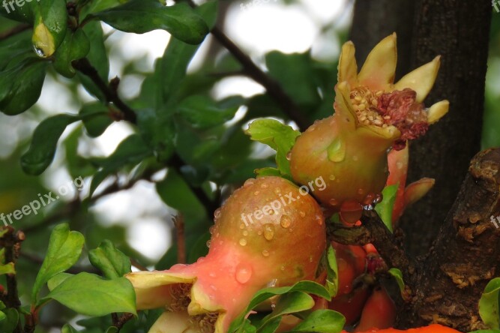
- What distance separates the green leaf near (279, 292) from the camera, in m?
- 0.298 m
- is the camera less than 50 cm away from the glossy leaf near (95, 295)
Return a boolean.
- true
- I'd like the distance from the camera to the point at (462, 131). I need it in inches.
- 16.9 in
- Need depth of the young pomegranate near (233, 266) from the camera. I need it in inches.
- 12.3 in
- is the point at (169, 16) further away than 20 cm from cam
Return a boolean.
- true
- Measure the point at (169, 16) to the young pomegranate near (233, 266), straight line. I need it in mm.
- 88 mm
